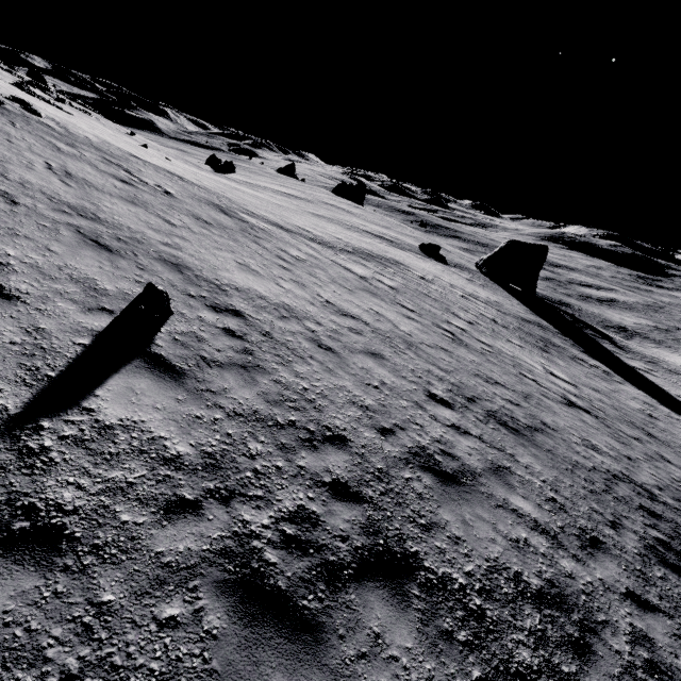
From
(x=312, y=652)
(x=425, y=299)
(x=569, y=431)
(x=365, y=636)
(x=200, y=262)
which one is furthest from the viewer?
(x=425, y=299)

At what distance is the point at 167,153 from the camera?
4231 cm

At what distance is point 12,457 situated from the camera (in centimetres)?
366

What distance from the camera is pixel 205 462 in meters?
4.71

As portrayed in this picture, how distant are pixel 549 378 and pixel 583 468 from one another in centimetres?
707

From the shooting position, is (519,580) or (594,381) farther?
(594,381)

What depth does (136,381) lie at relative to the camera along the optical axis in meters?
5.29

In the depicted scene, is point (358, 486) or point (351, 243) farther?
point (351, 243)

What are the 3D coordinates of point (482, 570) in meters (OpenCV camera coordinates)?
(2.20, 3.56, 5.27)

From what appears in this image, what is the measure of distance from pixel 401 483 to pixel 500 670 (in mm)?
2561

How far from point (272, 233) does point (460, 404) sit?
11.8 meters

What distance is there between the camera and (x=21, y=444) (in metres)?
3.81

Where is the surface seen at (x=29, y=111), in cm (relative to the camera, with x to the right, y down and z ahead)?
(-1346, -992, 1473)

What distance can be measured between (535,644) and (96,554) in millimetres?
5618

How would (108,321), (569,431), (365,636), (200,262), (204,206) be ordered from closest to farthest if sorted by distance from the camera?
(365,636) → (108,321) → (200,262) → (569,431) → (204,206)

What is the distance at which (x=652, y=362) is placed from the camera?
1321 inches

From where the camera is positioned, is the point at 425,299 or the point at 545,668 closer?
the point at 545,668

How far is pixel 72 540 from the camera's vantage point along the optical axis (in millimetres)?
3354

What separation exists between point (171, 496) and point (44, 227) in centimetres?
707

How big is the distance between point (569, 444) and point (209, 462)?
35.2ft

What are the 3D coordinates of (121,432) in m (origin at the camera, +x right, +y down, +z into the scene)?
(-2.88, 1.21, 4.48)

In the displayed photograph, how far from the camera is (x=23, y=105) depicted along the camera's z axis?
14727 millimetres

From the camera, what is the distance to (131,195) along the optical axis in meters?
11.7
